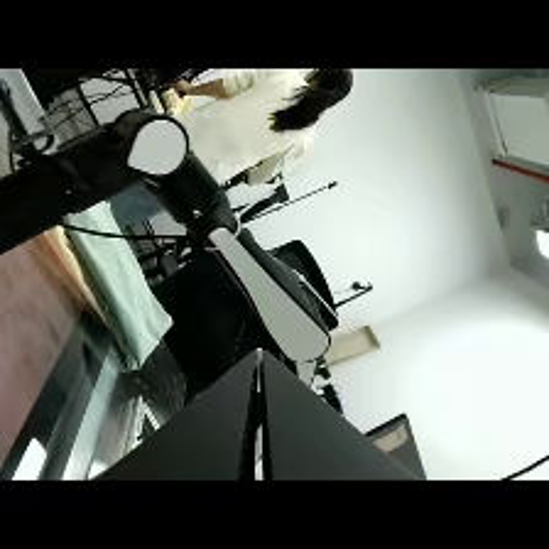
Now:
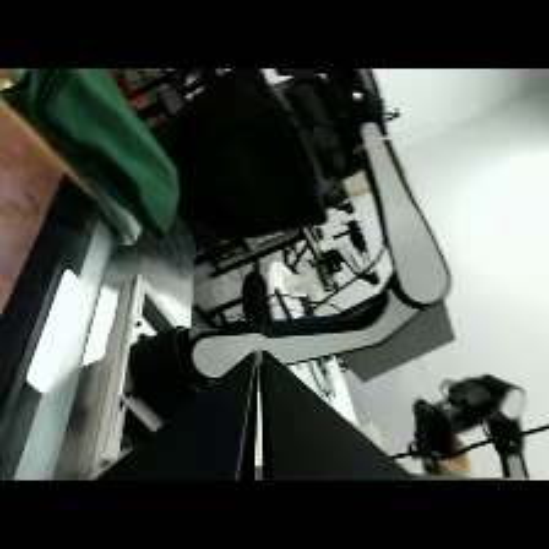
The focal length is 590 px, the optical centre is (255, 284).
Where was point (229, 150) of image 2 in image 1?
[216, 305]
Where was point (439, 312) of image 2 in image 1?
[416, 463]
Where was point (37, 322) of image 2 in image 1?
[62, 416]
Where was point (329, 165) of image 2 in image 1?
hidden
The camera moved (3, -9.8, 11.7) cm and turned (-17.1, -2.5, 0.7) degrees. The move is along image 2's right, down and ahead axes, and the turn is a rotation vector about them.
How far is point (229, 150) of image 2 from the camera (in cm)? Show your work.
Same point in image 1: (216, 305)
Lens distortion: small
With the camera's turn undone = (216, 305) rotated by (17.1, 2.5, -0.7) degrees = (240, 126)
Disparity in y = 126 - 150 = -24 px
Pixels from centre = 126 - 284 = -158 px
Depth = (focal length · move down - pixels from centre · move ahead) / disparity = (590 · (-9.8) - (-158) · 11.7) / (-24) = (-5782 - (-1848.6)) / (-24) = -3933.4 / (-24) = 163.9 cm
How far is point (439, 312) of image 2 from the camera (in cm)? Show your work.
Same point in image 1: (416, 463)
Lens distortion: small
With the camera's turn undone = (416, 463) rotated by (17.1, 2.5, -0.7) degrees = (438, 281)
Disparity in y = 281 - 312 = -31 px
Pixels from centre = 281 - 284 = -3 px
Depth = (focal length · move down - pixels from centre · move ahead) / disparity = (590 · (-9.8) - (-3) · 11.7) / (-31) = (-5782 - (-35.1)) / (-31) = -5746.9 / (-31) = 185.4 cm
